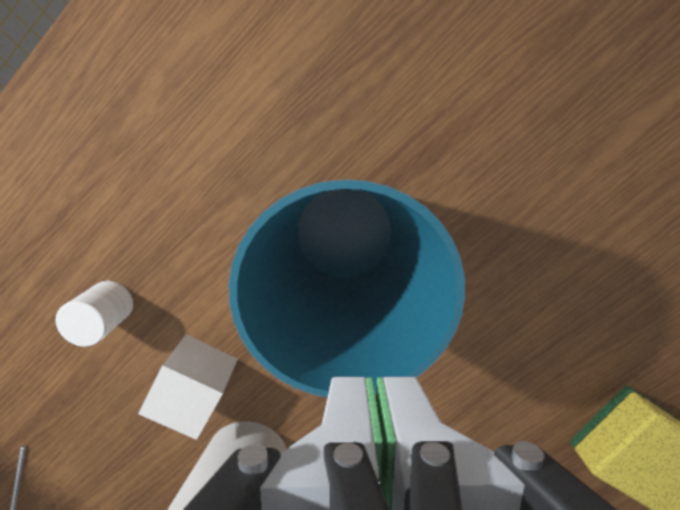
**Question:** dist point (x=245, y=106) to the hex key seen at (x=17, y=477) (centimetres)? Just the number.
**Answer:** 31.3

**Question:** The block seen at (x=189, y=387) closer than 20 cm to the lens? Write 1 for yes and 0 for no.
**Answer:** 0

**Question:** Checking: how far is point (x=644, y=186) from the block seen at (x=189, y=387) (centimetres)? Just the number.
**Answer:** 28.9

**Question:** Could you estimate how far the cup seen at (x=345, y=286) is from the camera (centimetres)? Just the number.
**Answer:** 24.4

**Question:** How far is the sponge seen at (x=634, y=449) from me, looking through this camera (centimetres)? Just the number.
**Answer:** 26.0

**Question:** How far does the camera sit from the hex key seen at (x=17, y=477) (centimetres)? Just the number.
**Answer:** 30.2

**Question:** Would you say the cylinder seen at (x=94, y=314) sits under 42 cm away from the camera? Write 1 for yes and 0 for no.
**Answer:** 1

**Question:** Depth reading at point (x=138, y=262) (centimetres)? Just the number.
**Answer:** 25.6

